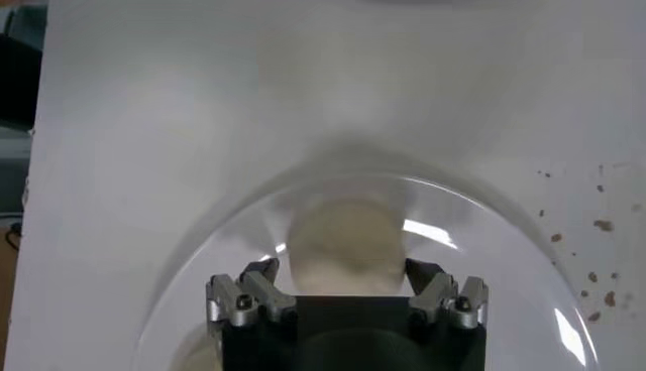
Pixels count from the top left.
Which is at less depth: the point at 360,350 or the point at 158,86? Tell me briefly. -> The point at 360,350.
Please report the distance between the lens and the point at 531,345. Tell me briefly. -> About 238 mm from the camera.
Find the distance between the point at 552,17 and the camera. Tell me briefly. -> About 278 mm.
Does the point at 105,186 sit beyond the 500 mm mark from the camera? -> No.
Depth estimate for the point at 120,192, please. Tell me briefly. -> 252 mm from the camera.
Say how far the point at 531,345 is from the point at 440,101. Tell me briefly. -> They're about 195 mm apart.
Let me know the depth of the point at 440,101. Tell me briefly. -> That's 267 mm.
